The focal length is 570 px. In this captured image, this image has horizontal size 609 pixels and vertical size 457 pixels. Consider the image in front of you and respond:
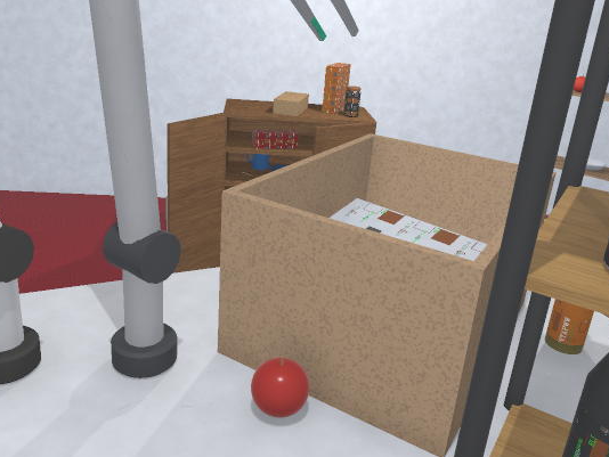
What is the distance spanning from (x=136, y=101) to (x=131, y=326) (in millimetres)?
267

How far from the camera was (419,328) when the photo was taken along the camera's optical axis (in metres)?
0.571

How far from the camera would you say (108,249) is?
25.19 inches

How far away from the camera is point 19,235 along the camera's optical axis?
611 mm

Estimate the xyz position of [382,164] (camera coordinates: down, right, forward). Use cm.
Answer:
(-10.9, 13.2, 96.5)

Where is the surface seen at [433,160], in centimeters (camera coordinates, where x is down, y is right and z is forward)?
(-11.0, 20.8, 91.5)

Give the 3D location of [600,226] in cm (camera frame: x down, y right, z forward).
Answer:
(-0.2, 24.3, 47.2)

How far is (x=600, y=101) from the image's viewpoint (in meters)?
0.537

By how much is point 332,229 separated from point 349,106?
195.4cm

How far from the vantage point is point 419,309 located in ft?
1.852

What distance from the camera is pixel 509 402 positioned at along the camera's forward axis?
0.679m

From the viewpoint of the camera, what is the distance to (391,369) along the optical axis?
60.4 cm

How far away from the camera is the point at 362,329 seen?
1.995 ft

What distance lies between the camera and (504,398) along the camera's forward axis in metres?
0.702
